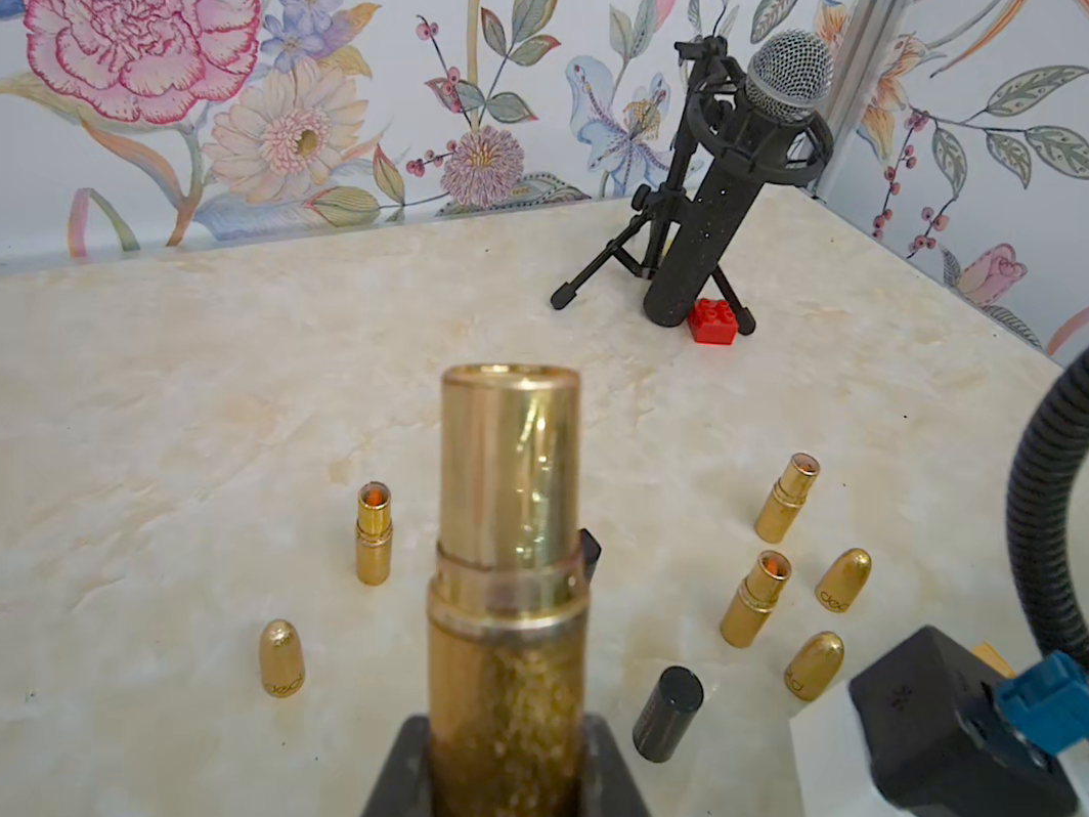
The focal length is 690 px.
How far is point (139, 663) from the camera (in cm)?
32.2
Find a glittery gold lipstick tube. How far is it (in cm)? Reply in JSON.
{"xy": [507, 591], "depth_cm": 8.0}
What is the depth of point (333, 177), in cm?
63.6
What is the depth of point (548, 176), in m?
0.745
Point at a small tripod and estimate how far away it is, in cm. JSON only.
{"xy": [717, 74], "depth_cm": 48.0}
